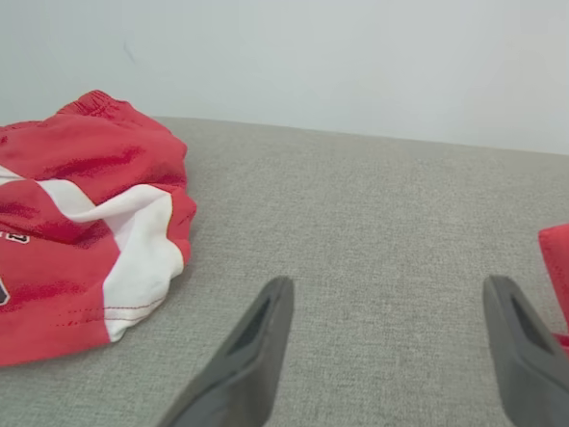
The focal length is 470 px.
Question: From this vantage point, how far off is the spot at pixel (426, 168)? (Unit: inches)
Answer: Close to 15.0 inches.

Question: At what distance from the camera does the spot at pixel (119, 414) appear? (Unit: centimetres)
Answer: It's 19.3 centimetres away.

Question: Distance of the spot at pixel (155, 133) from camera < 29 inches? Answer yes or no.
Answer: Yes

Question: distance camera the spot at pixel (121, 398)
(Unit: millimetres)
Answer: 199 millimetres, roughly.

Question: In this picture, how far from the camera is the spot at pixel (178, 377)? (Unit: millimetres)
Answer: 205 millimetres, roughly.

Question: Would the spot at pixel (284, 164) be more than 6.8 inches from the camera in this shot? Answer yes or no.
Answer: Yes

